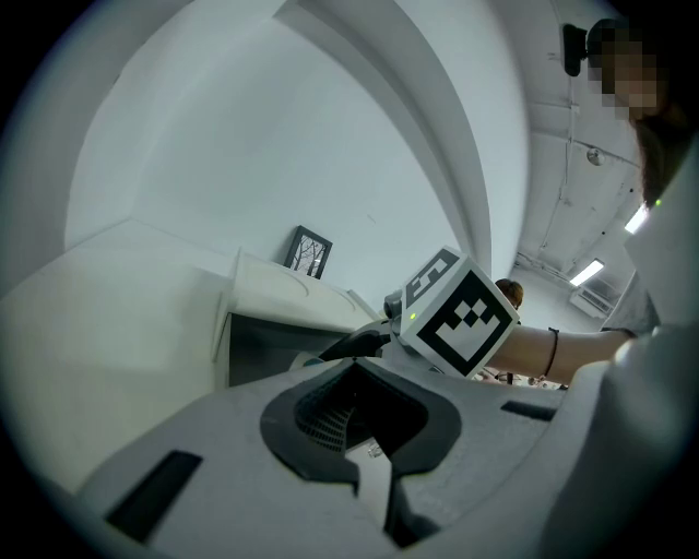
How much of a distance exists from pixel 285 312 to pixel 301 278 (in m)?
0.125

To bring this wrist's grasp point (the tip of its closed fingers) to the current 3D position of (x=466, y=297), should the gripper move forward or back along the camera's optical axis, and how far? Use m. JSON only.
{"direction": "back", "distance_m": 0.020}

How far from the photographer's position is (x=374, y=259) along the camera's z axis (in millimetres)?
616

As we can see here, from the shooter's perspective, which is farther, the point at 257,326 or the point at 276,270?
the point at 276,270

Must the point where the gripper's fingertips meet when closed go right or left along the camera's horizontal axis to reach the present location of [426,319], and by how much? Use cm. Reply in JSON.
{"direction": "right", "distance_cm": 3.8}

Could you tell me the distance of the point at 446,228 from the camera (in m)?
0.821

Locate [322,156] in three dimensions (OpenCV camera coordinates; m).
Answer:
(-0.071, -0.310, 0.361)

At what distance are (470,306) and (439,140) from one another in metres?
0.761

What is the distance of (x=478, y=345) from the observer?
9.0cm

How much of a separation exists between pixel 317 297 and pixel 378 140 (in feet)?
1.622

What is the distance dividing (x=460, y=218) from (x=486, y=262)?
2.492 feet

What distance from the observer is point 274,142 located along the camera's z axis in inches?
11.37

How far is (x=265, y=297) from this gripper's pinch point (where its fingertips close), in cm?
11.4

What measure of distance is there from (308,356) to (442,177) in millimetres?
855

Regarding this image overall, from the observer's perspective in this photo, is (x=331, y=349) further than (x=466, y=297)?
Yes

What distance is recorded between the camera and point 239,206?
315 mm

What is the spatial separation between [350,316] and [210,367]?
200 mm

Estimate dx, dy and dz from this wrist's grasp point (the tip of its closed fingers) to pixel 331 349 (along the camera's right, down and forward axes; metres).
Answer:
(-0.032, 0.039, 0.090)

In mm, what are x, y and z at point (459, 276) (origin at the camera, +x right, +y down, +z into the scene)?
(67, -1, 91)

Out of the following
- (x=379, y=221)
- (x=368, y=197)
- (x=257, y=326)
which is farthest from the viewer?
(x=379, y=221)

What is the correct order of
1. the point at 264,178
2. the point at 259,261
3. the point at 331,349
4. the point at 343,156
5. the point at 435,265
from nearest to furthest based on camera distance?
the point at 435,265 < the point at 331,349 < the point at 259,261 < the point at 264,178 < the point at 343,156

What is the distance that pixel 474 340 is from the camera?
0.090 m

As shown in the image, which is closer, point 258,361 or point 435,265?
point 435,265

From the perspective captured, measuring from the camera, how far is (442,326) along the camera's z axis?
93 millimetres

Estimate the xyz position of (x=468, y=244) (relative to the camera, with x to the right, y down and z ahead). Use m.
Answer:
(0.901, -0.262, 1.097)

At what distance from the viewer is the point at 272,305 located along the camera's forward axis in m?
0.156

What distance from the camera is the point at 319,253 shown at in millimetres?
459
